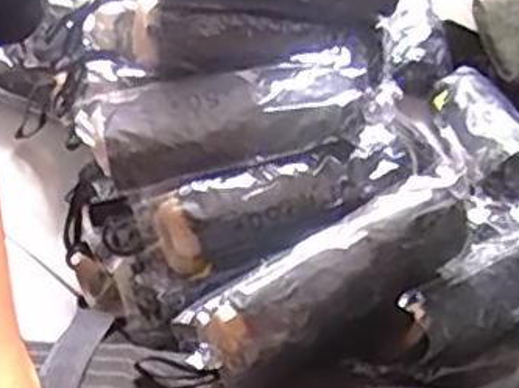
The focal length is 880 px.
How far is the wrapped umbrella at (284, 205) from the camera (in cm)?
56.8
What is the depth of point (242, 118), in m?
0.544
